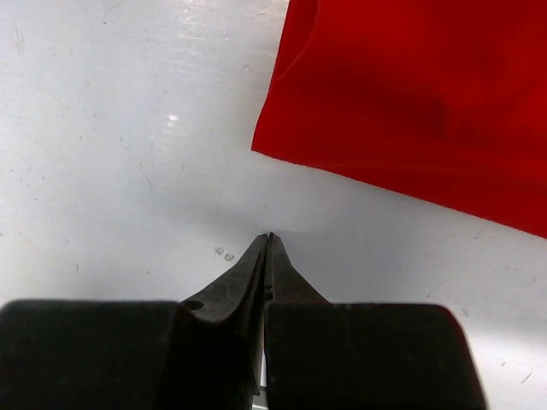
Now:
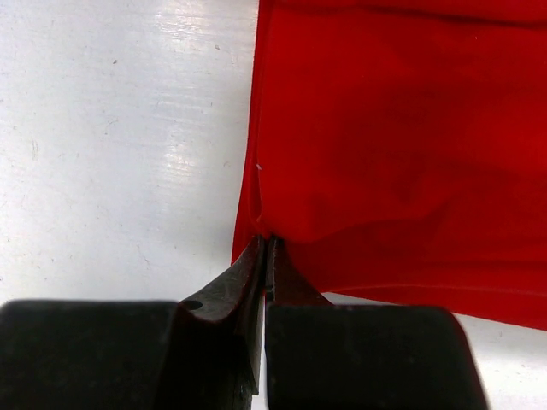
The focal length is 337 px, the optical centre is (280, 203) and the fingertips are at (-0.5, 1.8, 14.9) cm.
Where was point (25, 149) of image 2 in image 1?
[8, 41]
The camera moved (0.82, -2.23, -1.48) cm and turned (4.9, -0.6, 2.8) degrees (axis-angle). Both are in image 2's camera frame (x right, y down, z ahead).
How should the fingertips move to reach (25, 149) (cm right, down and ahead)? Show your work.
In image 1: (8, 41)
Lens distortion: small
With the camera's turn undone = (8, 41) rotated by (-4.9, 0.6, -2.8) degrees = (16, 89)
Parallax in y = 89 − 149 = -60 px
Pixels from centre = 89 − 203 = -114 px
Depth = (focal length × move down − pixels from centre × move ahead) / parallax = (337 × (-2.23) − (-114) × (-1.48)) / (-60) = (-751.51 − 168.72) / (-60) = -920.23 / (-60) = 15.3 cm
Right of the camera ≈ -11.8 cm
Down from the camera ≈ -2.5 cm
Offset = (right, down, depth) − fingertips = (-11.8, -2.5, 15.3) − (-0.5, 1.8, 14.9) = (-11.3, -4.3, 0.4) cm
If I closed now, would that point be between the fingertips? no
